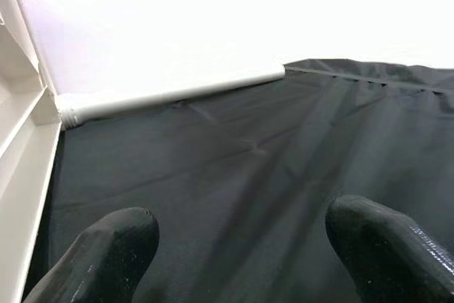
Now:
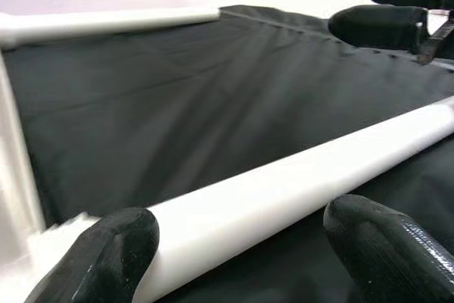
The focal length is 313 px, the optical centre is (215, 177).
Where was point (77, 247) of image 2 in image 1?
on the gripper
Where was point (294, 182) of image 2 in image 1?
out of view
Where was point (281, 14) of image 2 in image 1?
[357, 66]
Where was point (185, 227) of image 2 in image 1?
out of view
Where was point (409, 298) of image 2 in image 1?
on the gripper
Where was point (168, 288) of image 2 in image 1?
out of view
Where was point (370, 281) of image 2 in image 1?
on the gripper
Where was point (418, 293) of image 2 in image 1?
on the gripper
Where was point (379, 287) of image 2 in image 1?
on the gripper
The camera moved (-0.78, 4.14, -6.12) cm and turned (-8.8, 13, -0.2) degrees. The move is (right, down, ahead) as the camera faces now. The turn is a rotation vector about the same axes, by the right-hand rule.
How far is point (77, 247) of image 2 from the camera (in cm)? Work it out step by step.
Same point in image 1: it moves with the camera, so can't triangulate
Estimated depth ~ 7.0 cm
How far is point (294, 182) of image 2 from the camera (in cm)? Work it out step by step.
Same point in image 1: out of view, so can't triangulate
Estimated depth ~ 15.2 cm
